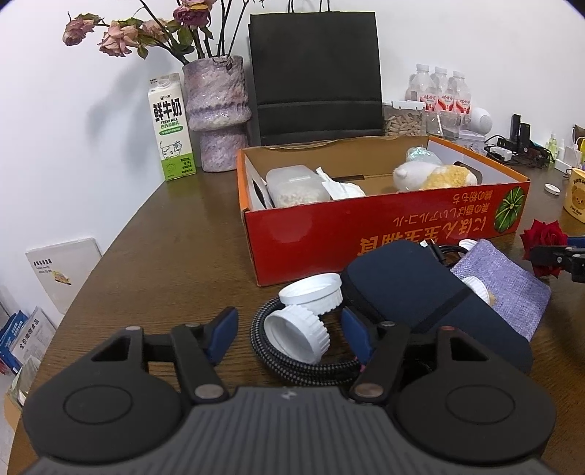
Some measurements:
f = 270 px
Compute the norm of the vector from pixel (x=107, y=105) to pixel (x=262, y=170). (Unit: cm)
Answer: 51.5 cm
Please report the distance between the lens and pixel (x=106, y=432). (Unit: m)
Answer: 0.037 m
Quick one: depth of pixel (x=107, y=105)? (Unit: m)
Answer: 0.524 m
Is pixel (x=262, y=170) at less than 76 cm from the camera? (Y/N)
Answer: Y
